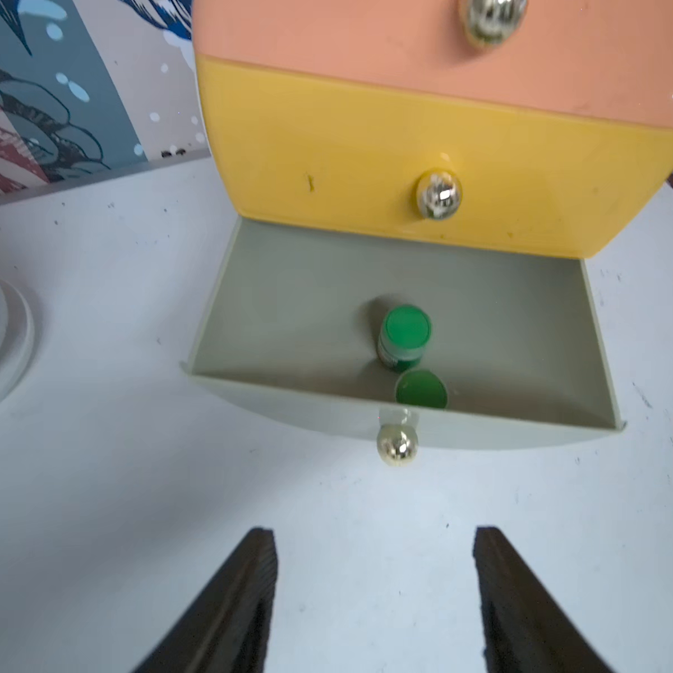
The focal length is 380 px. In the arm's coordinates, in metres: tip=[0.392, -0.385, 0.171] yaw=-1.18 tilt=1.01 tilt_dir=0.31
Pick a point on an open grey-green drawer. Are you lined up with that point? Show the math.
Open grey-green drawer: pixel (598, 349)
Where the gripper would land if it went straight down: (345, 557)
Offset right in the image ≈ 0.128 m
Offset up in the image ≈ 0.089 m
Image right, in the arm's axes = (cos(yaw), sin(yaw)) = (cos(-1.18), sin(-1.18)) = (0.381, -0.925)
Image up, in the arm's axes = (-sin(yaw), cos(yaw)) = (0.925, 0.381)
Move = offset right · image right + offset up · image up = 0.128 · (0.381, -0.925) + 0.089 · (0.925, 0.381) = (0.131, -0.084) m
Target = tip + move = (0.392, -0.385) + (0.131, -0.084) = (0.523, -0.469) m
Length of the move = √(0.131² + (-0.084)²) = 0.156 m
Lined up (within 0.02 m)? 0.156 ≥ 0.02, so no
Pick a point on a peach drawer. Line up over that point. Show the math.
Peach drawer: pixel (371, 52)
Where the gripper would land if it went straight down: (345, 557)
Offset right in the image ≈ -0.007 m (measured in the arm's xy plane; from this camera angle, the point appears right of the landing spot)
Offset up in the image ≈ 0.152 m
Image right, in the arm's axes = (cos(yaw), sin(yaw)) = (cos(-1.18), sin(-1.18)) = (0.381, -0.925)
Image up, in the arm's axes = (-sin(yaw), cos(yaw)) = (0.925, 0.381)
Move = offset right · image right + offset up · image up = -0.007 · (0.381, -0.925) + 0.152 · (0.925, 0.381) = (0.138, 0.064) m
Target = tip + move = (0.392, -0.385) + (0.138, 0.064) = (0.530, -0.321) m
Length of the move = √(0.138² + 0.064²) = 0.152 m
Lined up before the move (within 0.02 m)? 0.152 ≥ 0.02, so no
